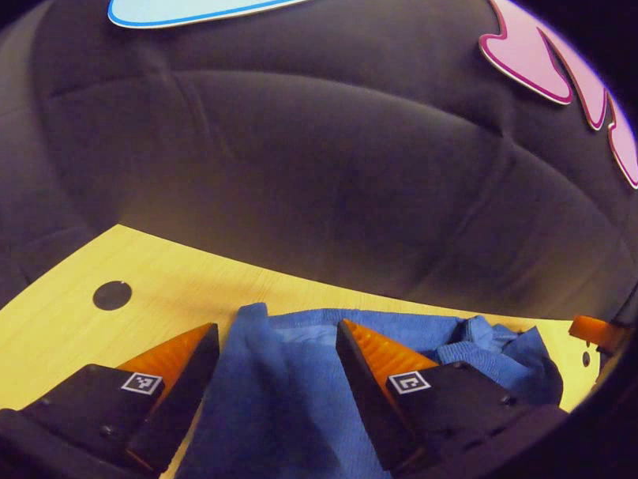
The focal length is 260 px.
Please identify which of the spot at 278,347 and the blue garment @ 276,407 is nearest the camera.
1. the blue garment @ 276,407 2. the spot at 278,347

1

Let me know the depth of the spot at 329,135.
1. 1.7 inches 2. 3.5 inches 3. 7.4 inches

3

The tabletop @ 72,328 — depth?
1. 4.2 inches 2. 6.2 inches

2

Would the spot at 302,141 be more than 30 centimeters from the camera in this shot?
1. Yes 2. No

2

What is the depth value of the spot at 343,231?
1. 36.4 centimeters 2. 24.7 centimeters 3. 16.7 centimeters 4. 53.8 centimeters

2

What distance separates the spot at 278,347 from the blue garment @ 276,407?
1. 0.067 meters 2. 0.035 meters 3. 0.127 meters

1

